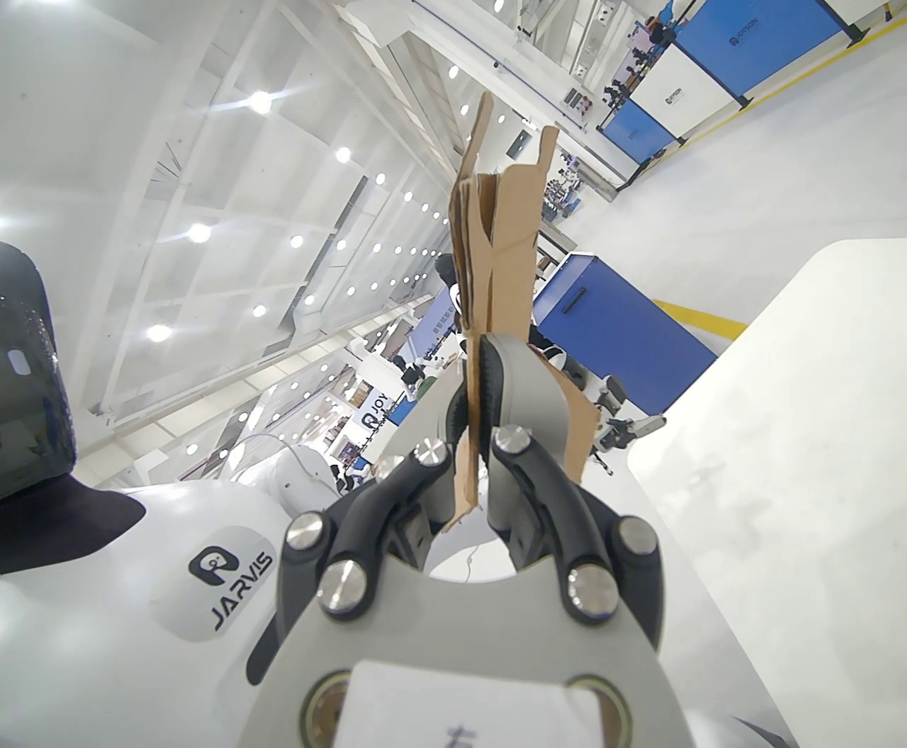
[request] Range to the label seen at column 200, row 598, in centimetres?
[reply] 22.8 centimetres.
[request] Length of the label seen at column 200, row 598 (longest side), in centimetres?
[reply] 8.9 centimetres.
